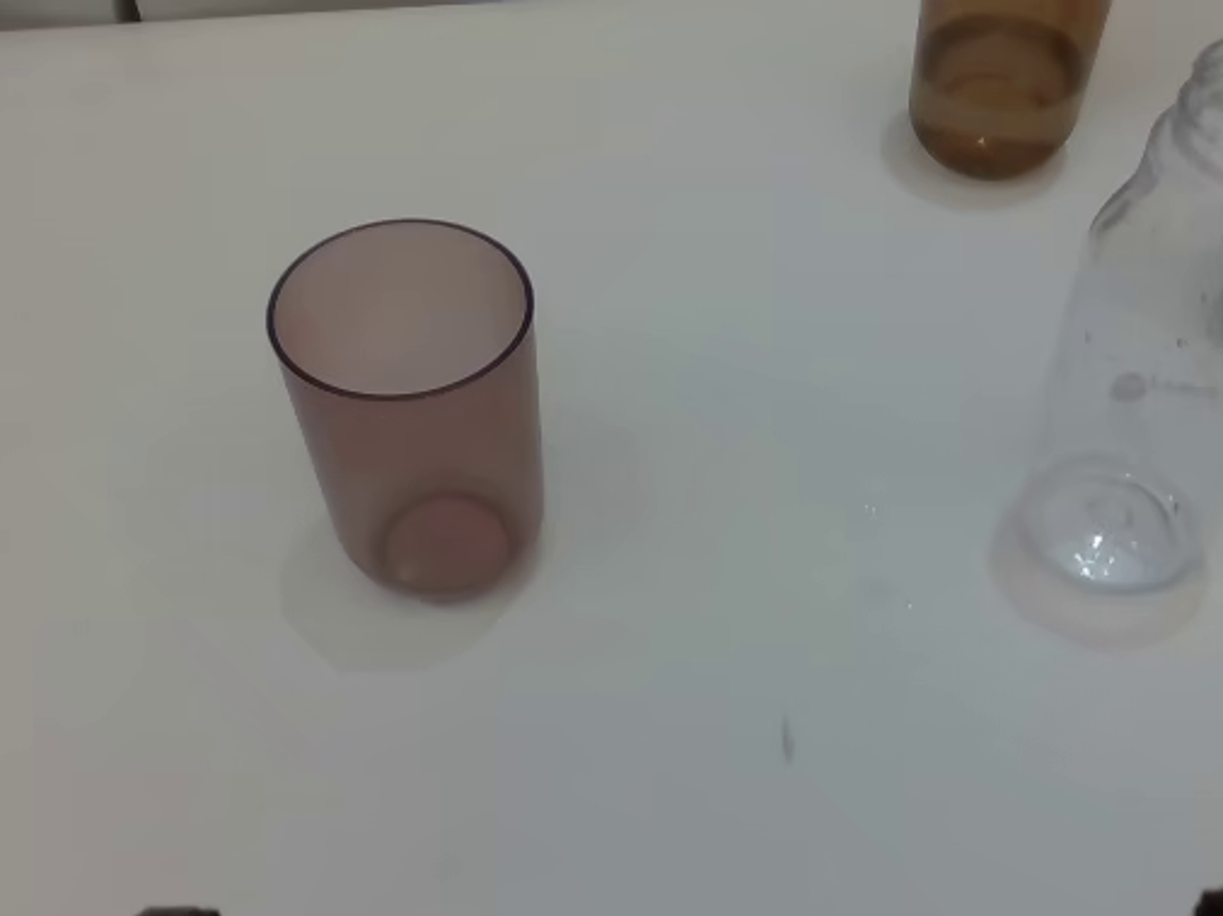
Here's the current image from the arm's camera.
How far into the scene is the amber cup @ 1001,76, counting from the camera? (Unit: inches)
21.6 inches
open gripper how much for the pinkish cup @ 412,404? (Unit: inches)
2.6 inches
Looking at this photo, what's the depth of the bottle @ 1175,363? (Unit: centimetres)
41.3 centimetres
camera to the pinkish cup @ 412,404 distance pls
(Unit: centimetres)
38.7 centimetres
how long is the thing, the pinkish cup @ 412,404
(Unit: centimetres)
11.4 centimetres
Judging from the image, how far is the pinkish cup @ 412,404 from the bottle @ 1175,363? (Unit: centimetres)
21.1 centimetres
